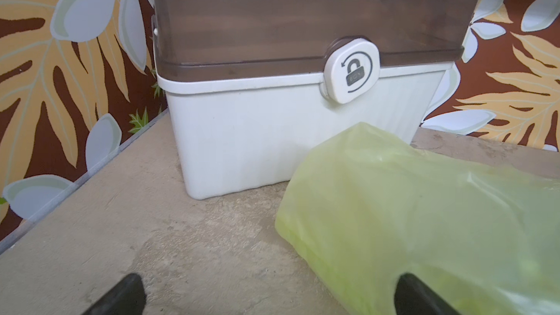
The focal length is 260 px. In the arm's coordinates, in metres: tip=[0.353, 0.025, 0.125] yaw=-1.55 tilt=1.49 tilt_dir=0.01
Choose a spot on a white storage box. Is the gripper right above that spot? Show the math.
White storage box: at (302, 76)
Where the gripper would land: below the image
Error right in the image ≈ 0.026 m
Error up in the image ≈ 0.164 m
Image right, in the arm's axes = (cos(yaw), sin(yaw)) = (cos(-1.55), sin(-1.55)) = (0.021, -1.000)
Image up, in the arm's axes = (-sin(yaw), cos(yaw)) = (1.000, 0.021)
Move = error right × image right + error up × image up = 0.026 × (0.021, -1.000) + 0.164 × (1.000, 0.021) = (0.165, -0.023) m
Target = tip + move = (0.353, 0.025) + (0.165, -0.023) = (0.518, 0.002) m
Distance to move = √(0.165² + (-0.023)²) = 0.167 m
Lined up (within 0.02 m)? 0.167 ≥ 0.02, so no
